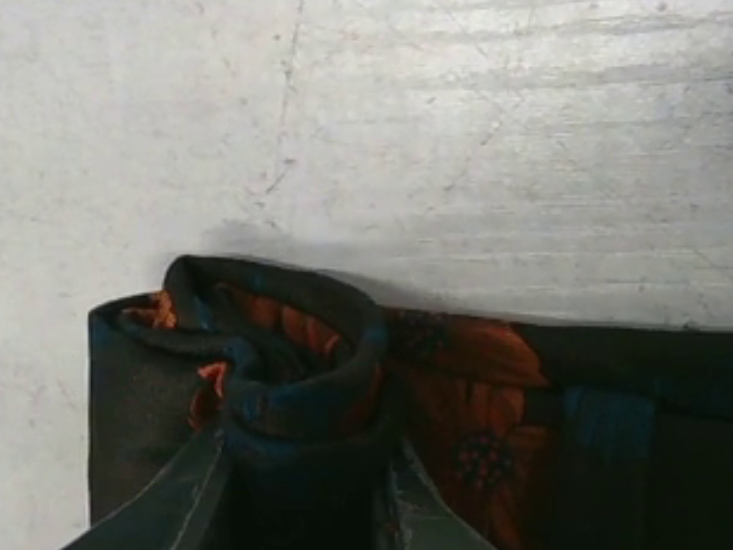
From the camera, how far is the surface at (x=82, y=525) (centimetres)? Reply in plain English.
The estimated depth of the surface at (x=82, y=525) from the camera is 20.0 centimetres.
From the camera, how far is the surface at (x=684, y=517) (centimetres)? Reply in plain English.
The estimated depth of the surface at (x=684, y=517) from the camera is 13.3 centimetres.
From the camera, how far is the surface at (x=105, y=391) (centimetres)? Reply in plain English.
The estimated depth of the surface at (x=105, y=391) from the camera is 15.6 centimetres.
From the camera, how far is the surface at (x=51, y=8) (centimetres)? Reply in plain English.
The estimated depth of the surface at (x=51, y=8) from the camera is 17.7 centimetres.
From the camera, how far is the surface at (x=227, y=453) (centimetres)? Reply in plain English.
The estimated depth of the surface at (x=227, y=453) from the camera is 12.3 centimetres.
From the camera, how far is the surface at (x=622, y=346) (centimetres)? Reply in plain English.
The estimated depth of the surface at (x=622, y=346) from the camera is 14.0 centimetres.
